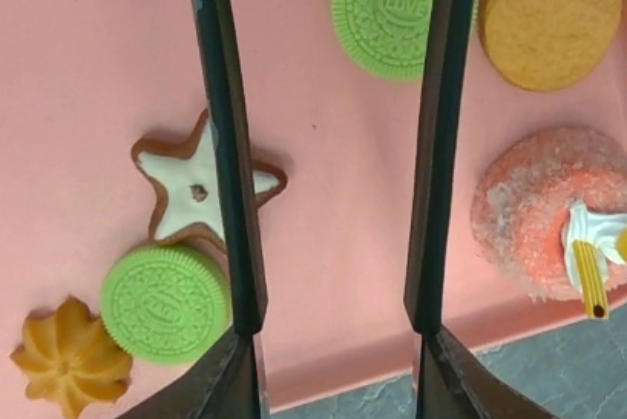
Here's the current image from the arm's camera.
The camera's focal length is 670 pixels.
Input: To put a marker next to the orange swirl on the side nearest the star cookie @ (167, 184), should it go on the right or left of the orange swirl in the photo?
Output: right
Input: Poking the orange swirl so it moves away from the image's vertical centre line: left or right side?
Output: right
Input: If you had to point to where the pink dome is, would you point left or right of centre?
Output: right
Input: If this photo were flipped left to right, would the orange round cookie @ (551, 16) appear to the left or right of the star cookie @ (167, 184)?
Output: left
